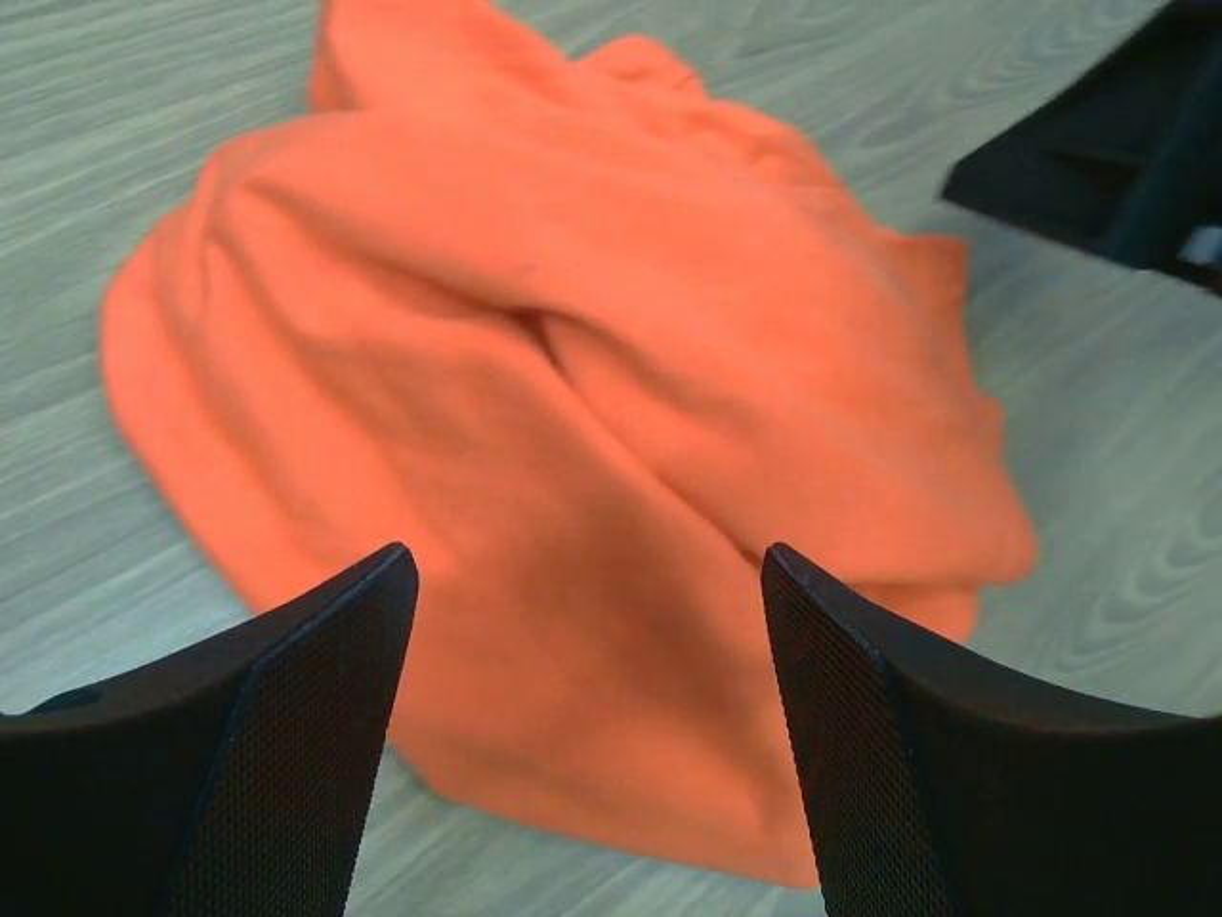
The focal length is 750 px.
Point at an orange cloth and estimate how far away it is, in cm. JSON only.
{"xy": [527, 314], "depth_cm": 18.9}
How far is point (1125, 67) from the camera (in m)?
0.20
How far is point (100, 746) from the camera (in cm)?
6.1
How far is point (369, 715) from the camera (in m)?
0.12
